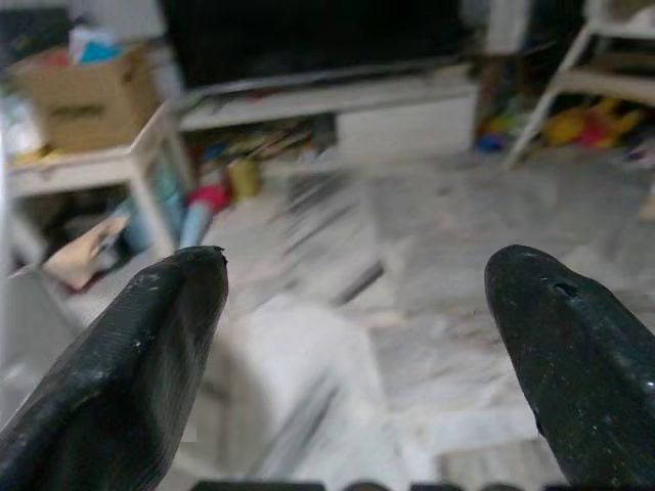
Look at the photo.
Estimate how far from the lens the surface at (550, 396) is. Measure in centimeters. 7.6 cm
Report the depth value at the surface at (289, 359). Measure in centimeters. 101.8 cm
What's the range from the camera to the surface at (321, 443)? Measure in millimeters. 857 mm
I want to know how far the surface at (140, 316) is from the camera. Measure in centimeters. 6.4 cm
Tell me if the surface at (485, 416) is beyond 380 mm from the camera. Yes
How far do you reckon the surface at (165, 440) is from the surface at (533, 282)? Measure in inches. 2.8 in
